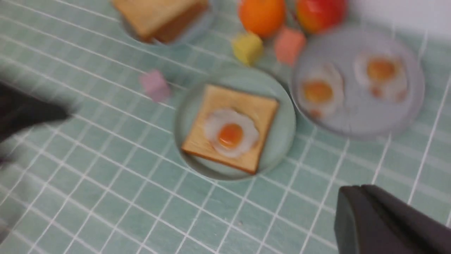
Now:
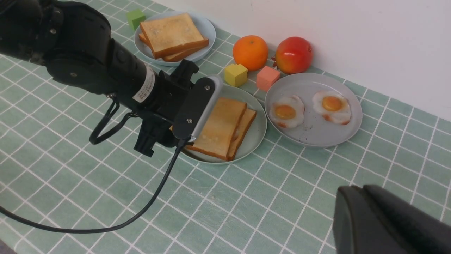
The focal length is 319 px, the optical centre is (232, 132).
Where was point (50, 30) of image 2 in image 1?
moved
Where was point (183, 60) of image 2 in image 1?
moved
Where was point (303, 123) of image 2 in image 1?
[344, 105]
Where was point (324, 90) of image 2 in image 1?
[367, 49]
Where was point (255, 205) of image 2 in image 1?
[292, 227]
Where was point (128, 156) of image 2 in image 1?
[135, 178]
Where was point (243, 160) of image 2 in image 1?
[271, 169]
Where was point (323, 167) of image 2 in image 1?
[377, 165]
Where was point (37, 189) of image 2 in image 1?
[44, 232]
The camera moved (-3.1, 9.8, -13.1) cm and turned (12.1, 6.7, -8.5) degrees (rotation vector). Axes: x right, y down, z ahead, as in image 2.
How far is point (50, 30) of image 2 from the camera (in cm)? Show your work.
Match in image 1: it moved, so can't triangulate
Estimated depth: about 29.6 cm
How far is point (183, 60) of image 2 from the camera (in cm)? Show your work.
Match in image 1: it moved, so can't triangulate
Estimated depth: about 44.8 cm
